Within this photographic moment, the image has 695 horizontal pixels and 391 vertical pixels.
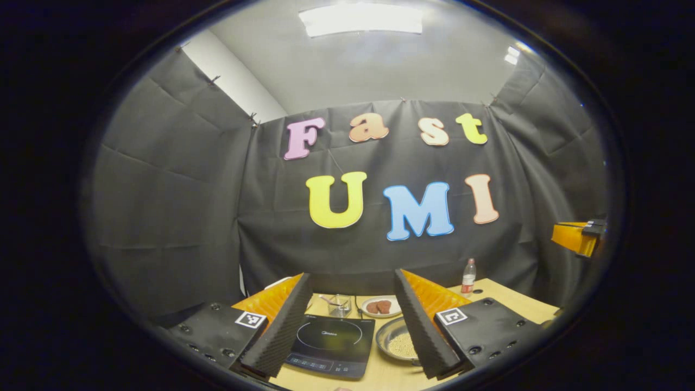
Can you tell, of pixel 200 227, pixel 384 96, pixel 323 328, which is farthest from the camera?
pixel 384 96

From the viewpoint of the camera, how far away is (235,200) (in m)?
1.014

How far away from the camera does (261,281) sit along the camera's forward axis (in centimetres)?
93.7

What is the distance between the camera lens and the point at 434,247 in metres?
0.796

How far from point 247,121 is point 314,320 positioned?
67.10 inches

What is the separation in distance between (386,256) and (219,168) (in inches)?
47.27

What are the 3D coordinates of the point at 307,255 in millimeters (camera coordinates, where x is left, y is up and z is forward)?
(228, -368, 931)

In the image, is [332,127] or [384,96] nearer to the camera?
[332,127]

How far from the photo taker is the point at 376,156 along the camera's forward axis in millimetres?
1007

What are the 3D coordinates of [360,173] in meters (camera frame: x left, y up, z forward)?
(-0.075, 0.167, 0.987)

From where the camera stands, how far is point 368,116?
1112 millimetres

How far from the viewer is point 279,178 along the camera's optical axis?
3.540ft

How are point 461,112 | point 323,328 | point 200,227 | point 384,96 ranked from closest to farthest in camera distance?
point 323,328 → point 200,227 → point 461,112 → point 384,96

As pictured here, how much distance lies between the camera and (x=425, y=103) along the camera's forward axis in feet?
3.493

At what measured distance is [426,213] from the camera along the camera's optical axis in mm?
858

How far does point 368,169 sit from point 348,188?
0.582 ft

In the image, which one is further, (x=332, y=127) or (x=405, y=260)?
(x=332, y=127)

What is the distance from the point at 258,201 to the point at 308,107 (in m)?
2.776

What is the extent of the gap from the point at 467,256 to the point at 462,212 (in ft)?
0.934

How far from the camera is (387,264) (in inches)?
32.79

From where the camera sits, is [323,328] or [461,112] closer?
[323,328]

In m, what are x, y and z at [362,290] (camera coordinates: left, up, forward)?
(-0.084, -0.576, 0.836)

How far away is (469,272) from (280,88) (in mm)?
3605
